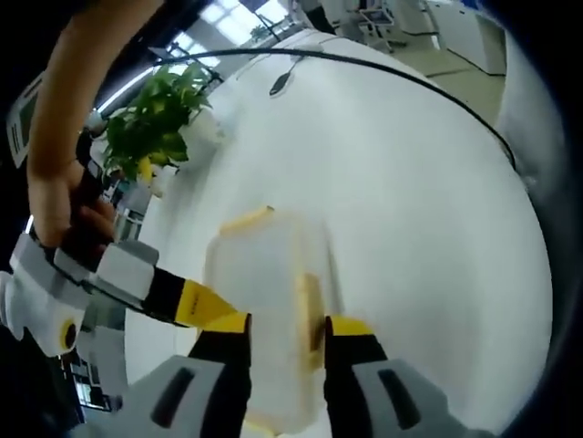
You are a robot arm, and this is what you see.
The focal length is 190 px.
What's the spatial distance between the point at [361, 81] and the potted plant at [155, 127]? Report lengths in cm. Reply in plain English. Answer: Roughly 44 cm.
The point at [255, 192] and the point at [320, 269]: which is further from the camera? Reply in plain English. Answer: The more distant is the point at [255, 192].
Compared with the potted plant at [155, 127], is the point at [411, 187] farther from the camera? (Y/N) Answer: N.
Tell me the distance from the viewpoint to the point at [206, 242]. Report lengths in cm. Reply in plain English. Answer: Somewhere near 32 cm.
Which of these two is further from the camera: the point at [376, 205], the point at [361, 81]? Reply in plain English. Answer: The point at [361, 81] is the farther one.
